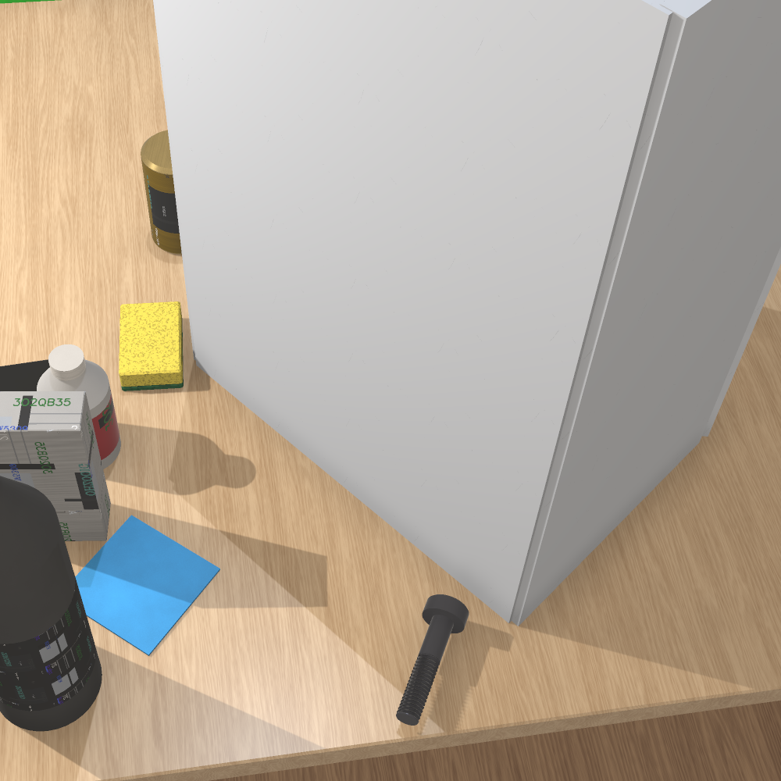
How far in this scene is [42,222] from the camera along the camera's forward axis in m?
1.378

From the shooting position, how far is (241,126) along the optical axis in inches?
37.39

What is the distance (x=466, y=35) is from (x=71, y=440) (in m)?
0.483

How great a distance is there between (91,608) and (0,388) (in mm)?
260

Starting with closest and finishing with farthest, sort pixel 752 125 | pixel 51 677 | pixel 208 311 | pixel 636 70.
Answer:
pixel 636 70 → pixel 752 125 → pixel 51 677 → pixel 208 311

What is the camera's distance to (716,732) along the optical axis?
2040 mm

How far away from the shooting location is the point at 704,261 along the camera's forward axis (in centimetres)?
88.3

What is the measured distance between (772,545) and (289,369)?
18.57 inches

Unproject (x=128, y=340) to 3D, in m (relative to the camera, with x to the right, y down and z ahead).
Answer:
(-0.257, -0.049, 1.248)

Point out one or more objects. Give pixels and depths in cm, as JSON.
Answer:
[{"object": "box", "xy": [56, 457], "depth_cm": 103.5}, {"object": "tile", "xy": [142, 584], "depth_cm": 111.3}]

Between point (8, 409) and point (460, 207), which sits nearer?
point (460, 207)

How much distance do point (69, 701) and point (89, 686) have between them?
0.021 m

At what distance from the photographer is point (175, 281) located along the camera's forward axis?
52.58 inches

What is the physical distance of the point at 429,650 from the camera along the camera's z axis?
105.9 centimetres

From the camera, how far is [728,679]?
42.85 inches

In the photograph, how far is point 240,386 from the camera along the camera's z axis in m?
1.224

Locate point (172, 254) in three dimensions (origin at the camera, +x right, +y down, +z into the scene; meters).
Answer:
(-0.233, -0.145, 1.359)
